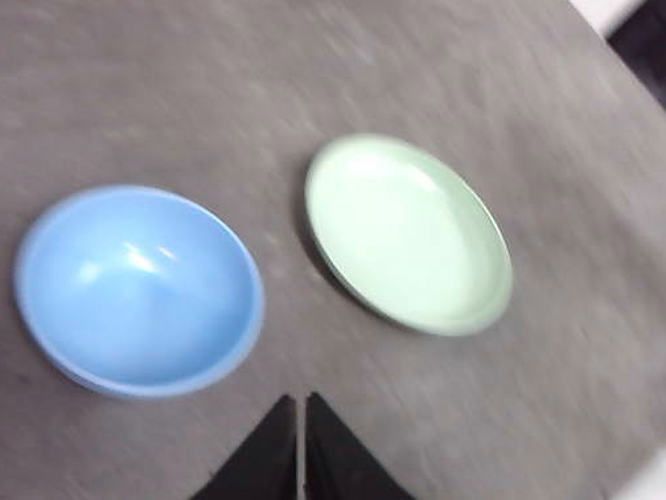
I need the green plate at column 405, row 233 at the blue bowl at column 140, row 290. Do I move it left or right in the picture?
left

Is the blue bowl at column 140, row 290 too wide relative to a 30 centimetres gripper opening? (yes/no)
no

